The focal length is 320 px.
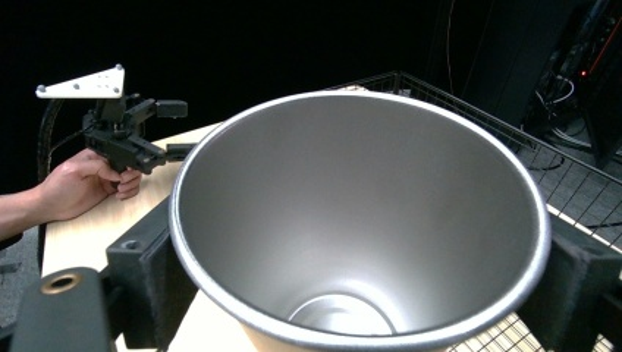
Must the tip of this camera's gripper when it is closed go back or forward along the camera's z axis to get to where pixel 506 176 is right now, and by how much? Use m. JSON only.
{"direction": "back", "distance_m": 0.033}

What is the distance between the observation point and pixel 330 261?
0.139 metres

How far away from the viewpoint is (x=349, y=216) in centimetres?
13.0

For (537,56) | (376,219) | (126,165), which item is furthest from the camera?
(537,56)

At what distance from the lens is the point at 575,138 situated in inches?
65.78

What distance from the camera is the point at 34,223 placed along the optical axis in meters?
0.401

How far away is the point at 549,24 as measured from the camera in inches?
51.41

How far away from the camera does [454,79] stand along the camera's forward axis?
5.613 ft

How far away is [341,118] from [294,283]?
7.2 centimetres

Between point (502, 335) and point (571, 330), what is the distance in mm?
296

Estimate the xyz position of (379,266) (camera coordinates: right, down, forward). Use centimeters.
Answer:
(2.8, 3.8, 13.2)

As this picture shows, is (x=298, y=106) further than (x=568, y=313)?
Yes

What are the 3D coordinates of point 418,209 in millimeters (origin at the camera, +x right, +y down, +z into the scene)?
(37, 11, 110)

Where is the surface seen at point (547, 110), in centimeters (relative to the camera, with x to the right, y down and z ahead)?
(116.0, -31.8, 154.6)

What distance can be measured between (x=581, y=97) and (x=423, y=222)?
85.85 inches

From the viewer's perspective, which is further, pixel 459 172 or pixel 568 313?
pixel 459 172

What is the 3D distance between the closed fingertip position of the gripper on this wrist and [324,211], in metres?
0.019

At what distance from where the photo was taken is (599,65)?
1.626 metres

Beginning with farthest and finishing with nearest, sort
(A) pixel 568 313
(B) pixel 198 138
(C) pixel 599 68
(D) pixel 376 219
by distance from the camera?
(C) pixel 599 68, (B) pixel 198 138, (D) pixel 376 219, (A) pixel 568 313

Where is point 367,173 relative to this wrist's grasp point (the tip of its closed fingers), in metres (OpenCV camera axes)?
(0.012, -0.007, 0.007)

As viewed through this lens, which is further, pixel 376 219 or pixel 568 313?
pixel 376 219

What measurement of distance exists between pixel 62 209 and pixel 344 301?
0.424 meters

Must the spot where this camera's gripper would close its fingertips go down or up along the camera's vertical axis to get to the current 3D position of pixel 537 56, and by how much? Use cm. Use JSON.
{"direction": "up", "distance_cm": 52.6}

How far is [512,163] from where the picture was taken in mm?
78

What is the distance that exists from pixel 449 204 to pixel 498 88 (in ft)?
5.749

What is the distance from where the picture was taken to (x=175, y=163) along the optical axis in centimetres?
51.4

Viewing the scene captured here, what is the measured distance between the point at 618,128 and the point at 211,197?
1.943 meters
